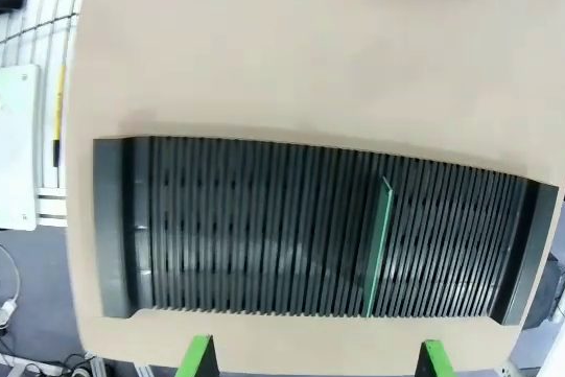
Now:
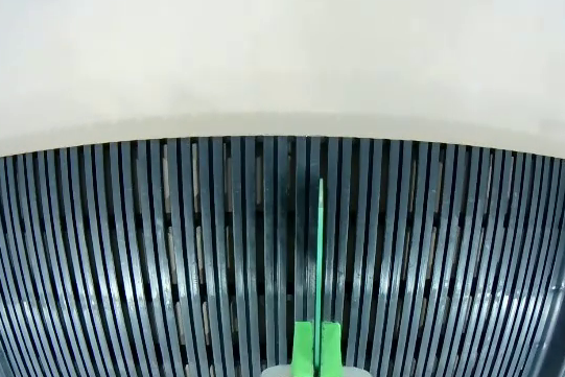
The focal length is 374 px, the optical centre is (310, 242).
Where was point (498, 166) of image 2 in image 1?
[473, 177]
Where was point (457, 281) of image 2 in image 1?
[446, 240]
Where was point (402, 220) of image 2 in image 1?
[420, 203]
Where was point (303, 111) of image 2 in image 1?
[368, 134]
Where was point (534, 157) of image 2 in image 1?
[494, 173]
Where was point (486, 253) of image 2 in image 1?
[463, 225]
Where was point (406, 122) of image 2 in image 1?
[423, 146]
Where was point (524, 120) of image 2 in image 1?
[492, 149]
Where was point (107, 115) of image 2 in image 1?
[249, 120]
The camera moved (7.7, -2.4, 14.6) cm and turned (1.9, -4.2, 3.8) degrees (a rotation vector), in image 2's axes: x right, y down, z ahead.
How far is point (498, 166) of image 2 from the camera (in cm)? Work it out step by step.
Same point in image 1: (473, 177)
Lens distortion: too large to triangulate
Depth by eye: about 18.9 cm
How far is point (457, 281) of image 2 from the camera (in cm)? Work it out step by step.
Same point in image 1: (446, 240)
Lens distortion: too large to triangulate
Depth by eye: about 20.7 cm
